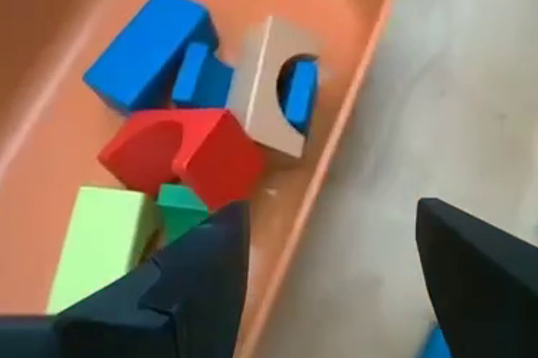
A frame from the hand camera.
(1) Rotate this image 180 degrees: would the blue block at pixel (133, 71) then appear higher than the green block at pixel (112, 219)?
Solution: No.
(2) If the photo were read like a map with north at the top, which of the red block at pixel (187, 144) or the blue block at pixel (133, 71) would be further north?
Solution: The blue block.
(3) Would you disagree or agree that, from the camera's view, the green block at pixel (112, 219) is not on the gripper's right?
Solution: Agree.
